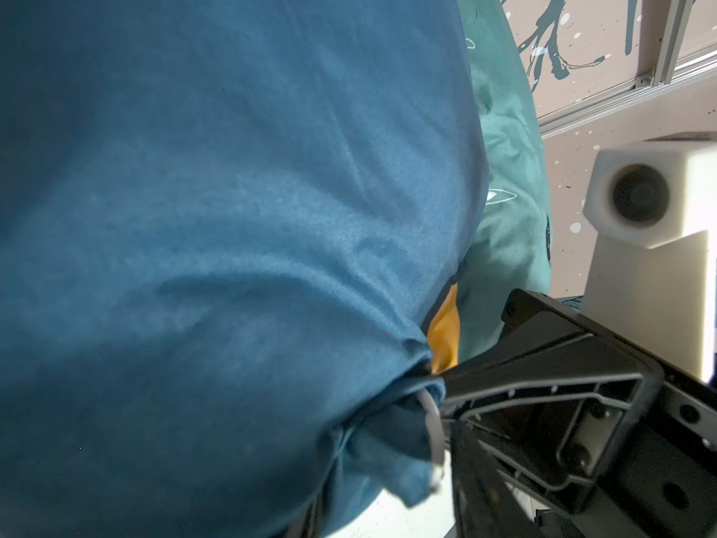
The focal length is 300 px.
**Question:** Where do I need to move, side to side and up and down, to be pointing at the blue fabric at (223, 167)?
**Answer:** 0.030 metres to the left and 0.078 metres up

